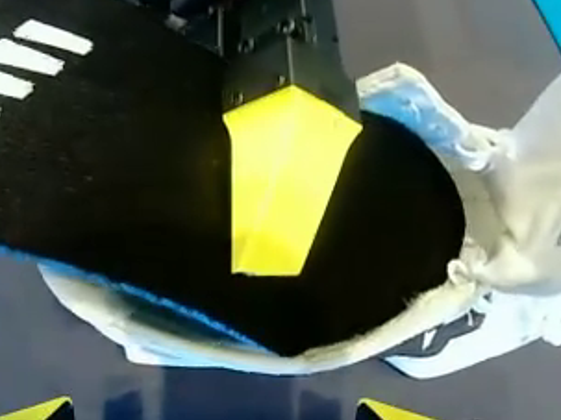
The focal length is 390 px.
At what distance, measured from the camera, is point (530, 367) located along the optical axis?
207mm

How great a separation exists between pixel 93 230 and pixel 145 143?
0.019 metres

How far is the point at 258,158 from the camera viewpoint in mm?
80

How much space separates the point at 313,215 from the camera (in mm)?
85

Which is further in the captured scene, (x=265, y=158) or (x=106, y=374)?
(x=106, y=374)

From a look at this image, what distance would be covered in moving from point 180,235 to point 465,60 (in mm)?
298

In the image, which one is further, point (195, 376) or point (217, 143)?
point (195, 376)

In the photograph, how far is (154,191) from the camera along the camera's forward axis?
0.228 ft

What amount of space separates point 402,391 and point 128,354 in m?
0.153

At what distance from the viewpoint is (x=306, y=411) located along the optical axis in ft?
0.612

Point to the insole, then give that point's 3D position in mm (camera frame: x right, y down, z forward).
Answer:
(26,104), at (-40, -19, 52)

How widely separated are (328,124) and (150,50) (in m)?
0.039

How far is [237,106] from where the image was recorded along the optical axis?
8.2cm

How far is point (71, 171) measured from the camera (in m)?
0.058

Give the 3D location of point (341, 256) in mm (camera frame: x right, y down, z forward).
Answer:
(16, 12, 103)

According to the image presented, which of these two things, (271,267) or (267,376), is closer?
(271,267)

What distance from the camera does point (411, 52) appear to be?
0.271m

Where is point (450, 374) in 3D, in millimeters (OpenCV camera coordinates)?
(105, 92, 201)
